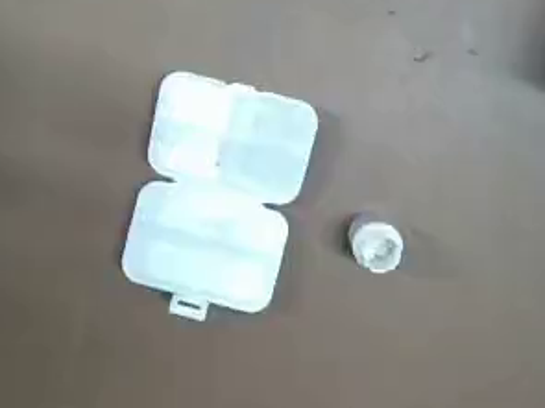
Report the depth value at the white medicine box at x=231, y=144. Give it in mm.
Around 495 millimeters.
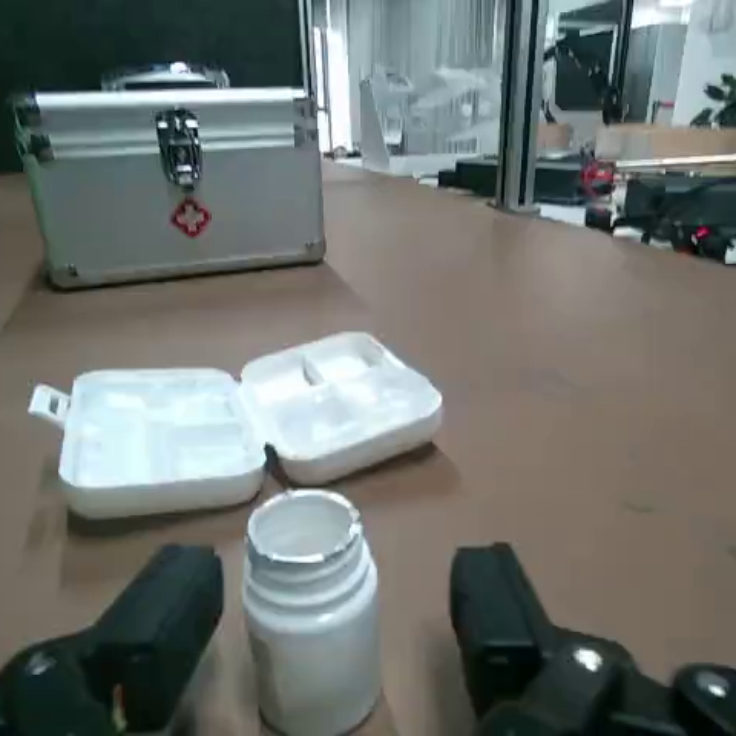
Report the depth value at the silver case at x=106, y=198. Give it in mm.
Around 495 millimeters.
